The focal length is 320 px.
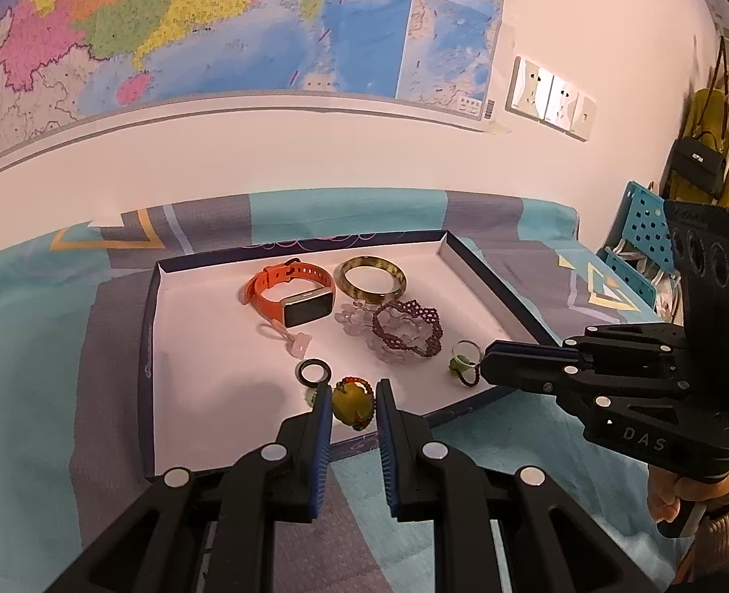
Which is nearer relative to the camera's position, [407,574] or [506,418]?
[407,574]

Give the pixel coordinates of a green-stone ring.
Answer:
(456, 364)

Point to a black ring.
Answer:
[314, 372]

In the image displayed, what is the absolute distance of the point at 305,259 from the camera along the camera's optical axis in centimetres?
29.1

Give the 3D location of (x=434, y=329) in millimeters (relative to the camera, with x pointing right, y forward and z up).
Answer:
(57, 256, -26)

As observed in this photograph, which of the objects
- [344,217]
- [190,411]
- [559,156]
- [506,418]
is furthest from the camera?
[559,156]

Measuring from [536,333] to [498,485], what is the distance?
214mm

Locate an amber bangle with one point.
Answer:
(373, 280)

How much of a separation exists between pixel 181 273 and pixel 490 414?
0.27 meters

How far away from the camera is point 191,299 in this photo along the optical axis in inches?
9.53

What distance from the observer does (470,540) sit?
4.7 cm

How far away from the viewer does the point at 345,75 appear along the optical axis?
0.914 ft

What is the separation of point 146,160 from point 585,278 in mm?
580

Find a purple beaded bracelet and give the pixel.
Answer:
(406, 327)

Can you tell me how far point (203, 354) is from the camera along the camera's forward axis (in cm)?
20.5

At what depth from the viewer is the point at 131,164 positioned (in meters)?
0.24

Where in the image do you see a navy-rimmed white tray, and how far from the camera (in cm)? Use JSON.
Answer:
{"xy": [151, 369], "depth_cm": 16.6}

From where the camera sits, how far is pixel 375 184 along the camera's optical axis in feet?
1.24

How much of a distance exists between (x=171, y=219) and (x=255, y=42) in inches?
7.80

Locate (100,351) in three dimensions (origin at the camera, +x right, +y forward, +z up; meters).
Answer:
(-0.204, 0.183, -0.040)

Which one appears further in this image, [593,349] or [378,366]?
[378,366]

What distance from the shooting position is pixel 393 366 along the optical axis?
229 mm

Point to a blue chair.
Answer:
(636,244)
